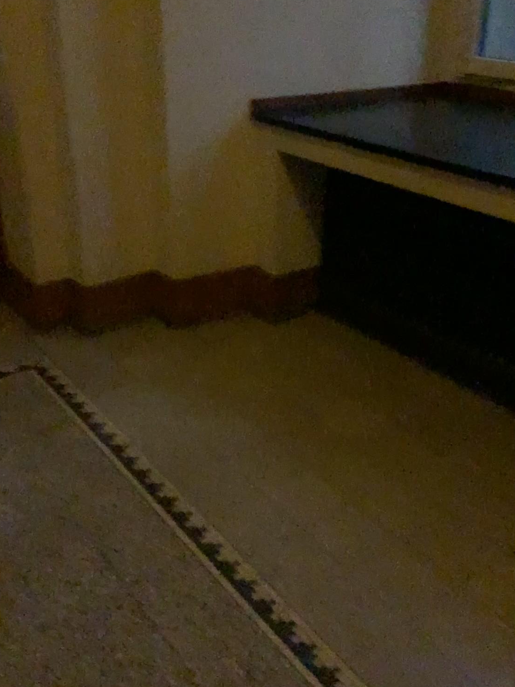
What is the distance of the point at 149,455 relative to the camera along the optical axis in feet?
8.03

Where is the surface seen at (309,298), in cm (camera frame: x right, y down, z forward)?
(24, -20, 337)

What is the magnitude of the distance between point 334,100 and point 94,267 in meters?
1.29

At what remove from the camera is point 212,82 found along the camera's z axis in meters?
2.96

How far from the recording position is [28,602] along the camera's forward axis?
6.25ft

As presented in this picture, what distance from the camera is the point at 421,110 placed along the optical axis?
314 centimetres

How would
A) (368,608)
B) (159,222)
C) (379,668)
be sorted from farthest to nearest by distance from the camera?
(159,222) → (368,608) → (379,668)

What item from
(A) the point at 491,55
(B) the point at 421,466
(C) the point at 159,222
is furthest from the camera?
(A) the point at 491,55

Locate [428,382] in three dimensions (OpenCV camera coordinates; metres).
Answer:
(0.66, 0.15, 2.87)

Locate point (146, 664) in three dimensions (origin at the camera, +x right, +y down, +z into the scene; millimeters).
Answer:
(-253, 728, 1745)

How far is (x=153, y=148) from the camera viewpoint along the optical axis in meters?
3.08

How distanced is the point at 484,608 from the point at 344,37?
2359 mm

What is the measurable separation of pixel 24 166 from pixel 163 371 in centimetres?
101

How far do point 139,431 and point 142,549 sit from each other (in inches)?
22.7

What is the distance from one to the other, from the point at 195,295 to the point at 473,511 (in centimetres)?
159

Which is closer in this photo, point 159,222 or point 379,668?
point 379,668

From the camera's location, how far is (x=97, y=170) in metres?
3.01

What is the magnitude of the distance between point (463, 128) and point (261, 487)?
1.68m

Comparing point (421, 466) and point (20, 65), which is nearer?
point (421, 466)

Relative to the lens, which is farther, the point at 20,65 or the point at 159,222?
the point at 159,222

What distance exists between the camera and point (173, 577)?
1.98m

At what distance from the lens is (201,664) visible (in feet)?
5.73

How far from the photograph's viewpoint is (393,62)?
3331 millimetres
